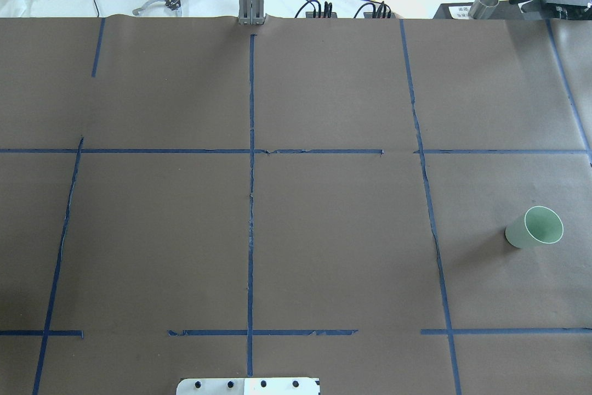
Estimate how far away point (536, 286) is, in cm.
79.5
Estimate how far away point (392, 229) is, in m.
0.830
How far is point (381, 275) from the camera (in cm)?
79.7
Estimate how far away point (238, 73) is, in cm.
97.4
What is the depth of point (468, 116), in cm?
93.4
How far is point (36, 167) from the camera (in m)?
0.882
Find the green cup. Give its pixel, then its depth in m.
(541, 224), 0.797 m
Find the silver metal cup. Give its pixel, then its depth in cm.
(480, 9), 107.4 cm
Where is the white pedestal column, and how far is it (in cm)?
(218, 385), 70.8 cm
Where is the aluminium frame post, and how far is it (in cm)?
(250, 12), 99.1 cm
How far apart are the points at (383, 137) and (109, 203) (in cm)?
64.9
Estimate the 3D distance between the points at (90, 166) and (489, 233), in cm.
90.0
